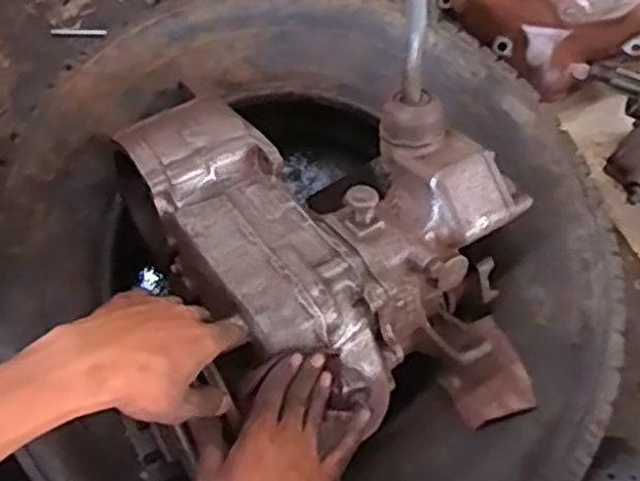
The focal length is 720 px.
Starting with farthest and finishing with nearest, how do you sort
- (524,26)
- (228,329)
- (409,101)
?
(524,26) → (409,101) → (228,329)

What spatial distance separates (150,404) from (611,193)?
802 mm

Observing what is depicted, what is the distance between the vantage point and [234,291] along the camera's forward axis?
62.5 cm

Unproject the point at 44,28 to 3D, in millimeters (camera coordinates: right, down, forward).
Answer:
(-408, -313, 994)

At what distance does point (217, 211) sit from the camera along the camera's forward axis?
68.2 centimetres

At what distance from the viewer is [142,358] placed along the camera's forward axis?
43.9 centimetres

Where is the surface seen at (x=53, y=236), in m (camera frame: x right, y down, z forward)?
(-0.285, -0.003, 0.745)

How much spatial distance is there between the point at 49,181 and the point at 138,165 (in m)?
0.149

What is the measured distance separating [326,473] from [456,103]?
1.576 feet

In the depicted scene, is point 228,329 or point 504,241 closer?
point 228,329

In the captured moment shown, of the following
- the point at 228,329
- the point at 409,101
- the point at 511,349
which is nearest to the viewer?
the point at 228,329

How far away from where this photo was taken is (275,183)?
70.6 cm

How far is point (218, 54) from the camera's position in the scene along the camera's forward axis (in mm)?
845

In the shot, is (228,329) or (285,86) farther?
(285,86)

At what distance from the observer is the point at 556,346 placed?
78.0 centimetres

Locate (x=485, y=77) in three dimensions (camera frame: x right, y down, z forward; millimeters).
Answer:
(190, -191, 852)

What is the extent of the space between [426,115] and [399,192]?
3.11 inches

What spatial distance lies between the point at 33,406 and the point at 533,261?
1.858ft

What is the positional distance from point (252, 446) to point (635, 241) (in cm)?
69.3

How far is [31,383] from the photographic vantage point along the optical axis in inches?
15.64

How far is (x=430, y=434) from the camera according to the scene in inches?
29.88

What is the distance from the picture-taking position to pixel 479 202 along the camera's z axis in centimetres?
69.6

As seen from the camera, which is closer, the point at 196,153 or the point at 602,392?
the point at 196,153
